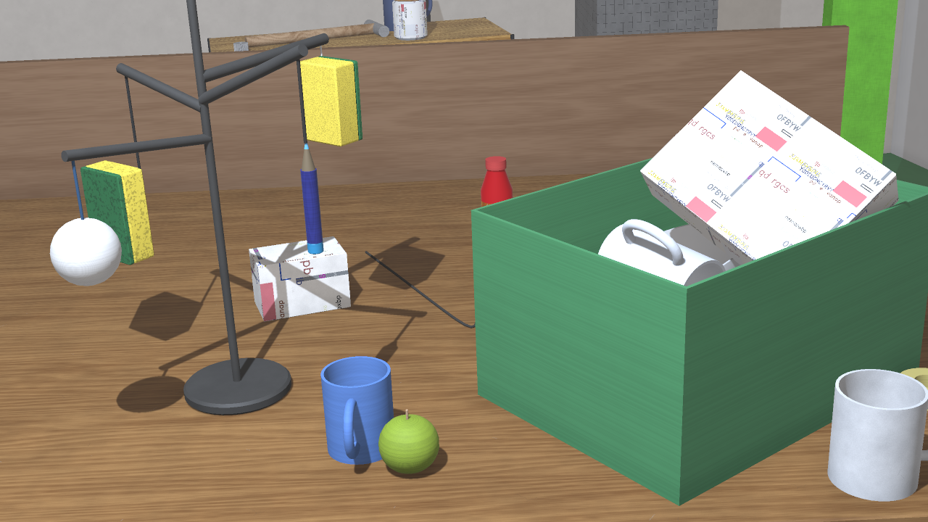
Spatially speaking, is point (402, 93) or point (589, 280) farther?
point (402, 93)

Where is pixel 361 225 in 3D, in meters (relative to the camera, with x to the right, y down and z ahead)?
(-0.167, -0.058, 1.851)

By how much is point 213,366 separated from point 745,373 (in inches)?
24.64

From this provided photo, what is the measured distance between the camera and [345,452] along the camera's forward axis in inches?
45.47

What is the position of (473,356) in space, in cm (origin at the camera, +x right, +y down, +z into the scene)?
(1.1, 11.6, 138.2)

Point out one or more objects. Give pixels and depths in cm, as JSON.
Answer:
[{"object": "box", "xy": [299, 279], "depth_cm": 149.9}, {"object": "ball", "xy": [85, 251], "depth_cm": 108.5}]

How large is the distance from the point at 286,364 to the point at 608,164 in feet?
2.91

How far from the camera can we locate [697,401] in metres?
1.04

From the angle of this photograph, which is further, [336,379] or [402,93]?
[402,93]

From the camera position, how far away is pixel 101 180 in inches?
51.05

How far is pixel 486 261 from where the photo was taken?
3.972ft

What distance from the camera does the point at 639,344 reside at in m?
1.05

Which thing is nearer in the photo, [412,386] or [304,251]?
[412,386]

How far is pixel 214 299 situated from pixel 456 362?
0.40m

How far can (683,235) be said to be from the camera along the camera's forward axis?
4.485 ft

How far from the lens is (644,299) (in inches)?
40.65

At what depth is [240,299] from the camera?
62.13 inches

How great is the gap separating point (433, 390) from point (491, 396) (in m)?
0.07
